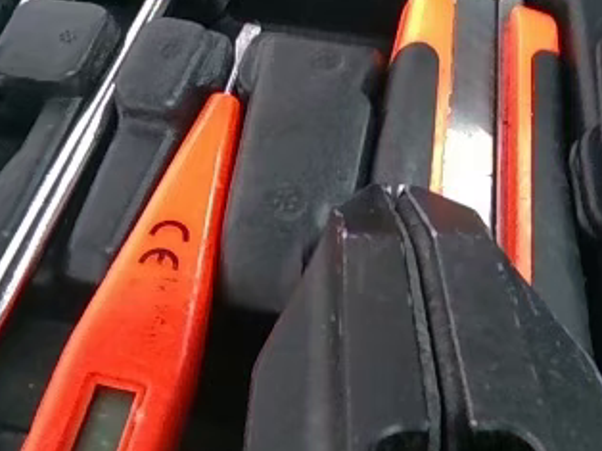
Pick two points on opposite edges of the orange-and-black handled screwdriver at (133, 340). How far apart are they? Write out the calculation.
Actual size: about 1.6 cm
Opposite edges: (82, 319), (198, 368)
Size in the image = sqrt((198 - 82)^2 + (368 - 319)^2) = 126 px
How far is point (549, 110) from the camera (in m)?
0.121
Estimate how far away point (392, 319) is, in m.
0.066
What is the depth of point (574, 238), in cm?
10.8
